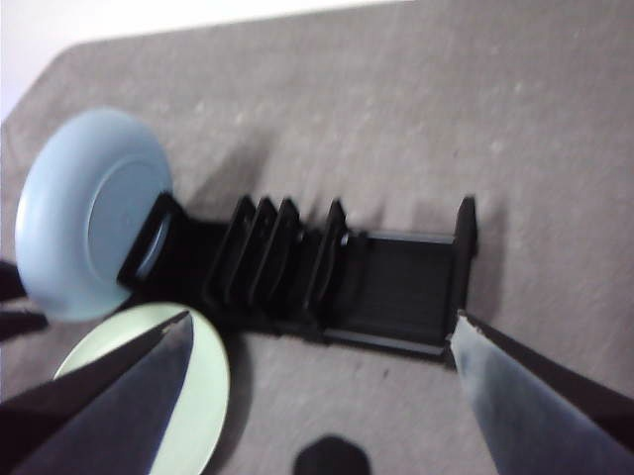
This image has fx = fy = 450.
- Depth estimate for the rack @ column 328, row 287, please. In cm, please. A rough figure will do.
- 40 centimetres.
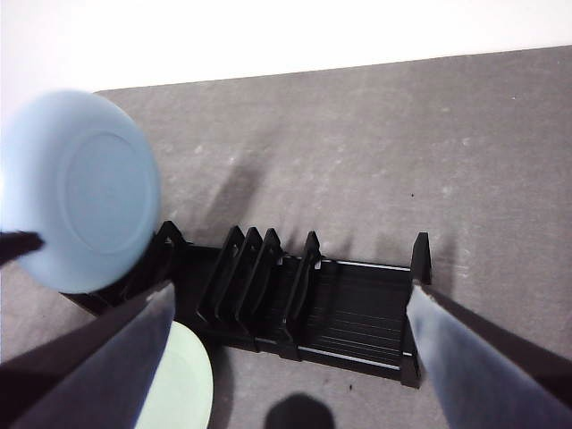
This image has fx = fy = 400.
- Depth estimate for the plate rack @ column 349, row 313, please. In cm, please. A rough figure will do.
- 43 centimetres.
